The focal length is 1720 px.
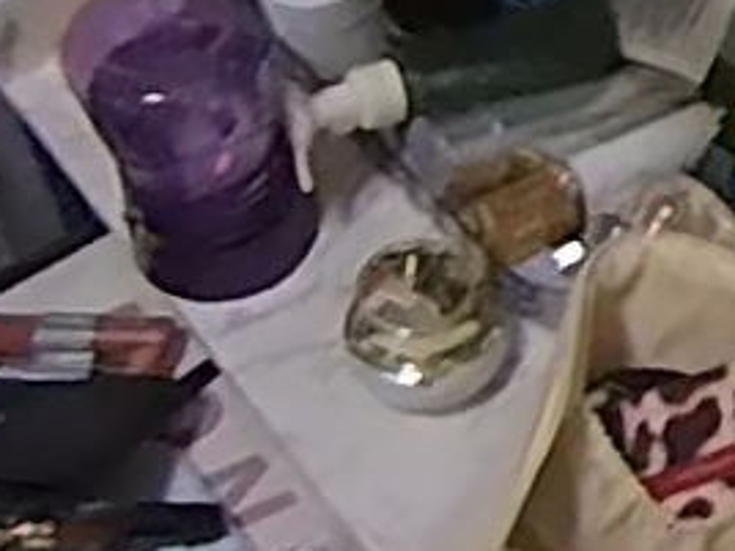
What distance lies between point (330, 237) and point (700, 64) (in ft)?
0.64

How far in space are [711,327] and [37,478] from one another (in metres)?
0.30

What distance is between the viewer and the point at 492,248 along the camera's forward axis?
2.525 feet

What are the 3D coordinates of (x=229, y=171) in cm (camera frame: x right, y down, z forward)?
(-6.2, -4.7, 78.5)

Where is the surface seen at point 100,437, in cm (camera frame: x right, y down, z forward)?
(-11.9, 7.2, 78.4)

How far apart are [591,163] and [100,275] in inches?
9.67

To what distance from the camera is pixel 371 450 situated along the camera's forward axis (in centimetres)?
75.7

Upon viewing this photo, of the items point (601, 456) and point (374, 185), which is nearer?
point (601, 456)

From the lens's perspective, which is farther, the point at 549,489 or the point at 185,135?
the point at 185,135

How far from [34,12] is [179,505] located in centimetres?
26.9

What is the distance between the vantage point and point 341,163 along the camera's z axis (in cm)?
81.0

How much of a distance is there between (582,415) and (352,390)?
0.14 m

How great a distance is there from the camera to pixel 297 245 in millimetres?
810

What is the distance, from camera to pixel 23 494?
766 mm

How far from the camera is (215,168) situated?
784mm

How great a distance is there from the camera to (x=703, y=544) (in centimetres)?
65.0

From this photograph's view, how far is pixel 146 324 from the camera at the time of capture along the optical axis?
832 millimetres

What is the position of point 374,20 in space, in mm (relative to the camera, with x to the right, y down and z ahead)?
(4, -125, 856)

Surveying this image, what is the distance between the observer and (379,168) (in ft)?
2.69

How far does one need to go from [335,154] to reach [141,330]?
127 mm
